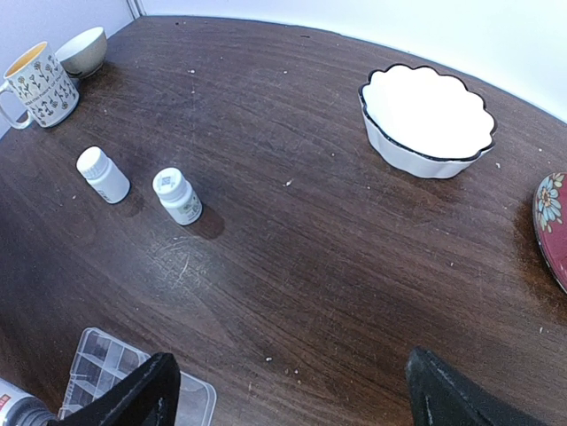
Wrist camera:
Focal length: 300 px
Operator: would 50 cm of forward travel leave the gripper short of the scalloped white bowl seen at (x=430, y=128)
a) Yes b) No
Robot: b
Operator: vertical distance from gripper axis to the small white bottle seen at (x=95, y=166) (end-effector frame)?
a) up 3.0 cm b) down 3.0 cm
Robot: a
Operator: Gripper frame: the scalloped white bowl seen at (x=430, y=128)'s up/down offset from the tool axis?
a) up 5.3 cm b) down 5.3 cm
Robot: a
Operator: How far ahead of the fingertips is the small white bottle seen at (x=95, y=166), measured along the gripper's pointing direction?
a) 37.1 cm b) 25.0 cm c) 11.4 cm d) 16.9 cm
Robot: d
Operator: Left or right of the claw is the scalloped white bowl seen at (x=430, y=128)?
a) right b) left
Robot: a
